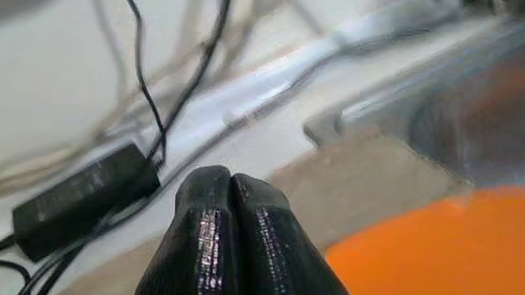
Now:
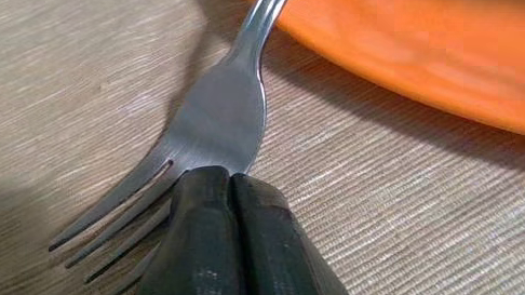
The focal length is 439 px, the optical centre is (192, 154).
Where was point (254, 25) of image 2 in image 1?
out of view
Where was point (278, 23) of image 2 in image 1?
out of view
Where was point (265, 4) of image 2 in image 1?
out of view
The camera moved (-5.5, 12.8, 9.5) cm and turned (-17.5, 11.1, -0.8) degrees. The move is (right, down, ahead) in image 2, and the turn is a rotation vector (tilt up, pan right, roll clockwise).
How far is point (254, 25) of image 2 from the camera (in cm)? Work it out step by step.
Same point in image 1: out of view, so can't triangulate
Depth: about 12.9 cm
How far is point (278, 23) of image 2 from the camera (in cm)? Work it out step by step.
Same point in image 1: out of view, so can't triangulate
Depth: about 13.2 cm
